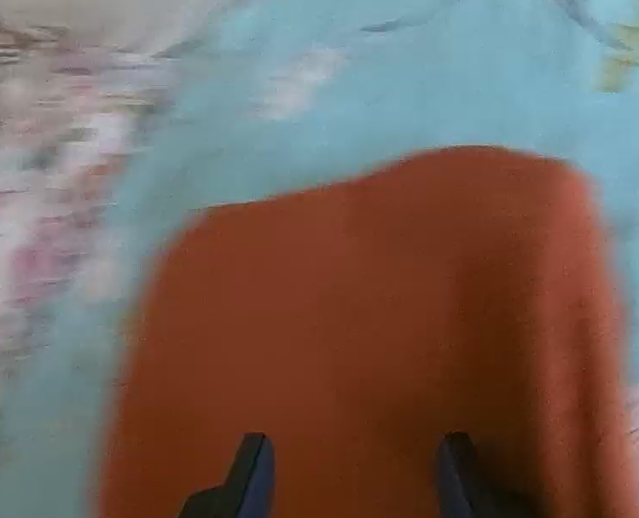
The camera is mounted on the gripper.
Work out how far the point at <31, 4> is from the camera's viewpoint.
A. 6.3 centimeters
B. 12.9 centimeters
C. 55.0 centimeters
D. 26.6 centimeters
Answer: C
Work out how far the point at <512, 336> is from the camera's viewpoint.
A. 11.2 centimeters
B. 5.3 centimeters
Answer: A
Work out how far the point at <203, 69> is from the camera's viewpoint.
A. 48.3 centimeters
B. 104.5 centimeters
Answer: A
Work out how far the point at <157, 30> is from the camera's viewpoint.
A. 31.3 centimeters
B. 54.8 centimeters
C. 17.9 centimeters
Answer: B
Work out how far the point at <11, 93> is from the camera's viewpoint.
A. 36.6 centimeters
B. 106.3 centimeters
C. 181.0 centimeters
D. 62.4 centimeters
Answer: D
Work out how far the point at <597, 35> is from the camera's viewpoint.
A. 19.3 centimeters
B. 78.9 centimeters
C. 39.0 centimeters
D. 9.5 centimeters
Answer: A
